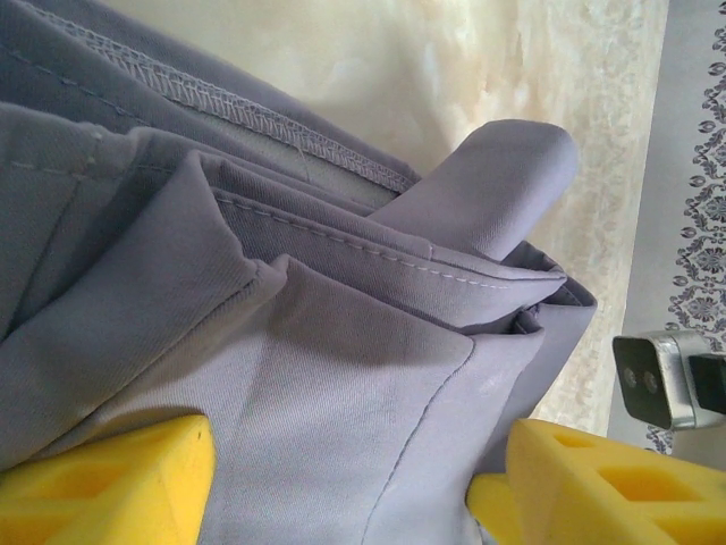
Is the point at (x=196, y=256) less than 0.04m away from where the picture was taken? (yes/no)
No.
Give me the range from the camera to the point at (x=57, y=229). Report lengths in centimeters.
6.7cm.
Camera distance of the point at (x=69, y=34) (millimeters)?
71mm.
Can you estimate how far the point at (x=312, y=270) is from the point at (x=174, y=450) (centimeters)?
4.0cm.
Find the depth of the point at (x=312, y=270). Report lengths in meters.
0.088m.
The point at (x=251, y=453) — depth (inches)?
3.7in.
